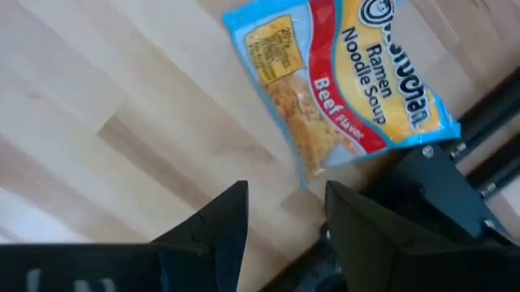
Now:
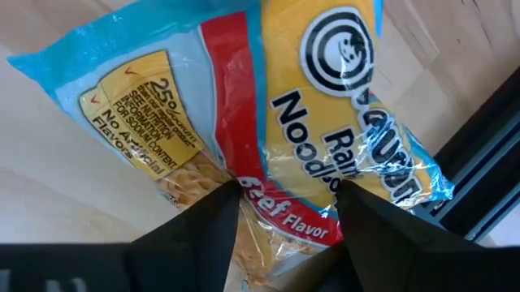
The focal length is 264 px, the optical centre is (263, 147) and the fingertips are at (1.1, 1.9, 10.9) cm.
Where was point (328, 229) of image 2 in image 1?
[364, 133]
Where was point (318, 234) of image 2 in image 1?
[357, 134]
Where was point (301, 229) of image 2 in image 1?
[346, 126]
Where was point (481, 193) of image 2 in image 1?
[489, 149]
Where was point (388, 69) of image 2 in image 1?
[420, 48]
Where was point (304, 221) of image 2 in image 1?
[349, 121]
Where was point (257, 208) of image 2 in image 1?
[322, 107]
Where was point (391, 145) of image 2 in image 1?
[409, 68]
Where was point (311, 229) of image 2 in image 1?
[353, 129]
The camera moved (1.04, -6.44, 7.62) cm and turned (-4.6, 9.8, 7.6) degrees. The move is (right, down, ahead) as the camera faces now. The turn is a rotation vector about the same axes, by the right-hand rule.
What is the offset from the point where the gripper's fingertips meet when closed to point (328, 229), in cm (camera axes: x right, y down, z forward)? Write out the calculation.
Match in image 1: (364, 133)
Lens distortion: small
Without the rotation = (364, 133) rotated by (4.6, -9.8, -7.6) degrees = (312, 103)
Shift in y = 103 - 229 = -126 px
Pixels from centre = 103 - 147 = -44 px
Depth = (focal length * move down - pixels from centre * move ahead) / shift = (264 * (-6.44) - (-44) * 7.62) / (-126) = (-1700.16 - (-335.28)) / (-126) = -1364.88 / (-126) = 10.8 cm
Right of the camera = (x - centre x) * depth / focal length = (328 - 263) * 10.8 / 264 = 2.7 cm
Down from the camera = (y - centre y) * depth / focal length = (229 - 147) * 10.8 / 264 = 3.4 cm
From the fingertips = (right, down, depth) - fingertips = (2.7, 3.4, 10.8) - (1.1, 1.9, 10.9) = (1.6, 1.5, -0.1) cm
Between the fingers? maybe
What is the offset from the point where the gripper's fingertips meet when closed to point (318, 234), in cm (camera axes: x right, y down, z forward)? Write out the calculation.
Match in image 1: (357, 134)
Lens distortion: small
Without the rotation = (357, 134) rotated by (4.6, -9.8, -7.6) degrees = (305, 105)
Shift in y = 105 - 234 = -129 px
Pixels from centre = 105 - 147 = -42 px
Depth = (focal length * move down - pixels from centre * move ahead) / shift = (264 * (-6.44) - (-42) * 7.62) / (-129) = (-1700.16 - (-320.04)) / (-129) = -1380.12 / (-129) = 10.7 cm
Right of the camera = (x - centre x) * depth / focal length = (318 - 263) * 10.7 / 264 = 2.2 cm
Down from the camera = (y - centre y) * depth / focal length = (234 - 147) * 10.7 / 264 = 3.5 cm
From the fingertips = (right, down, depth) - fingertips = (2.2, 3.5, 10.7) - (1.1, 1.9, 10.9) = (1.1, 1.6, -0.2) cm
Between the fingers? maybe
